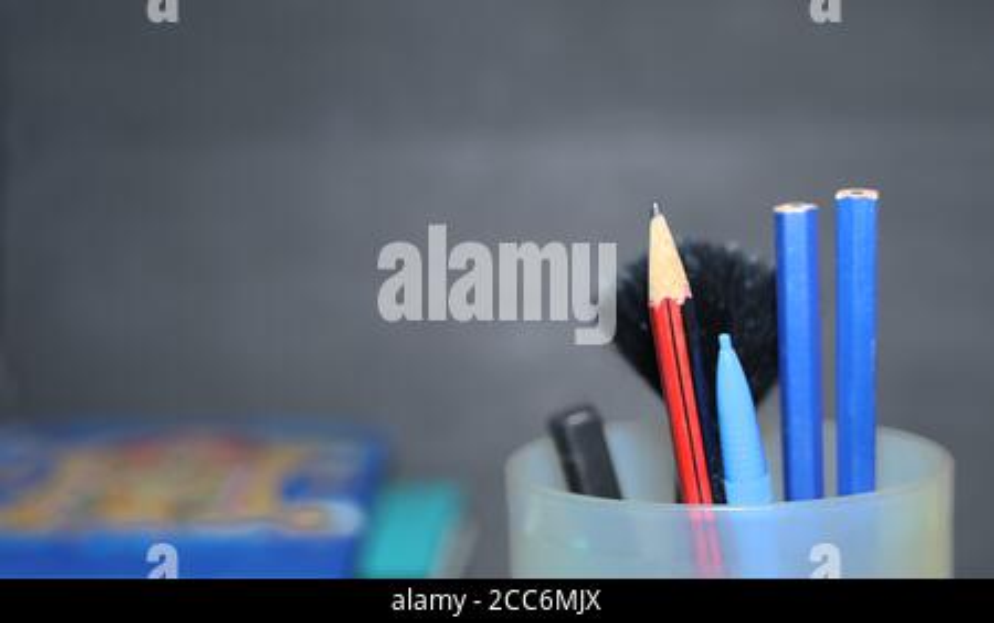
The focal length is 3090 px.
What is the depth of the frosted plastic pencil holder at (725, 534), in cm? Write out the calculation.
Edge pixels: (505, 498), (953, 498)
Actual size across the view ≈ 8.5 cm
Apparent size = 953 − 505 = 448 px
Depth = focal length × actual size ÷ apparent size = 3090 × 8.5 ÷ 448 = 58.6 cm
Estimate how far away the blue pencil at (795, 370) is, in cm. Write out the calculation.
Edge pixels: (795, 202), (803, 500)
Actual size across the view ≈ 5.7 cm
Apparent size = √((803 − 795)² + (500 − 202)²) = 298 px
Depth = focal length × actual size ÷ apparent size = 3090 × 5.7 ÷ 298 = 59.1 cm
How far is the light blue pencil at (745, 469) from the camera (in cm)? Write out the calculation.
Edge pixels: (726, 333), (755, 573)
Actual size across the view ≈ 4.6 cm
Apparent size = √((755 − 726)² + (573 − 333)²) = 242 px
Depth = focal length × actual size ÷ apparent size = 3090 × 4.6 ÷ 242 = 58.7 cm
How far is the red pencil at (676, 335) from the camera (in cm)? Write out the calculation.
Edge pixels: (657, 202), (689, 505)
Actual size across the view ≈ 5.8 cm
Apparent size = √((689 − 657)² + (505 − 202)²) = 305 px
Depth = focal length × actual size ÷ apparent size = 3090 × 5.8 ÷ 305 = 58.8 cm
